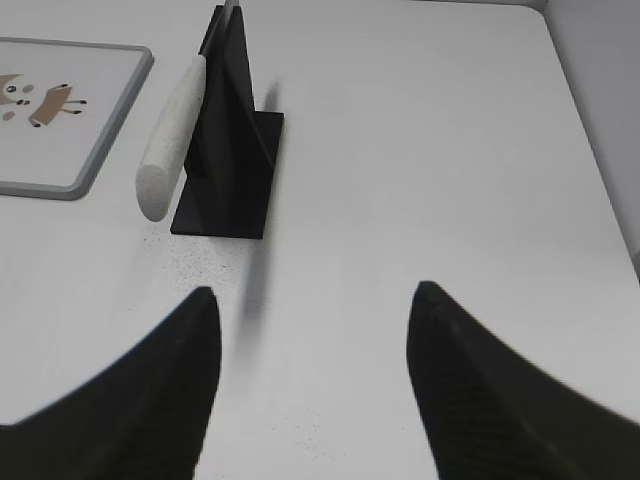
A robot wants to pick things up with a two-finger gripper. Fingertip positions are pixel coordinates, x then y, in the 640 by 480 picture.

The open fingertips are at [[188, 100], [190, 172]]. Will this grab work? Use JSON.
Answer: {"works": false, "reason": "too_narrow"}

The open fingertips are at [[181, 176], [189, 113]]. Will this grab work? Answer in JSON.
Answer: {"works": false, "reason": "too_narrow"}

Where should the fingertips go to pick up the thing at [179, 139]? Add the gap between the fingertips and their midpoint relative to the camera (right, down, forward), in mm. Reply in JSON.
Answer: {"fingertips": [[141, 124], [237, 144]], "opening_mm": 68, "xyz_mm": [-87, -57, 323]}

